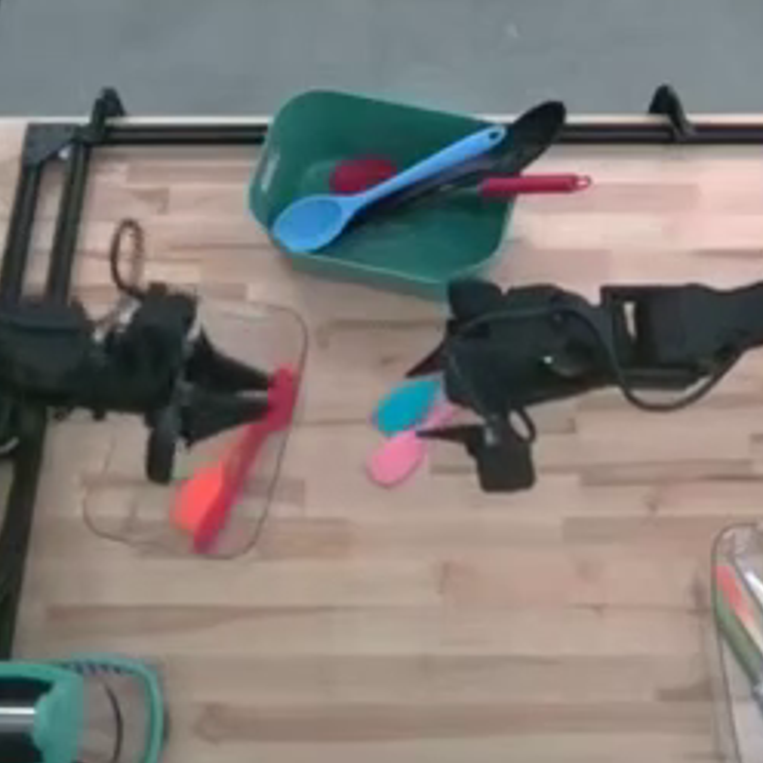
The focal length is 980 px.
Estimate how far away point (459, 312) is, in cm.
86.1
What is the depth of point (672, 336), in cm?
75.1
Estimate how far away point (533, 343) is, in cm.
73.3
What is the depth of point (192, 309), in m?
0.87
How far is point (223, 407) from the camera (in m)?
0.80
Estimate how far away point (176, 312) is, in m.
0.78
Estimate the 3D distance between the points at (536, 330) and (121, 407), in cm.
34.2
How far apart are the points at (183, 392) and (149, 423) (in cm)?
5.1
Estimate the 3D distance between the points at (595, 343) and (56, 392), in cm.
42.8
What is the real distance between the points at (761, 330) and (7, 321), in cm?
55.1
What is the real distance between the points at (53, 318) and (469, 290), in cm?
34.5
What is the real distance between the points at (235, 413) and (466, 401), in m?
0.19
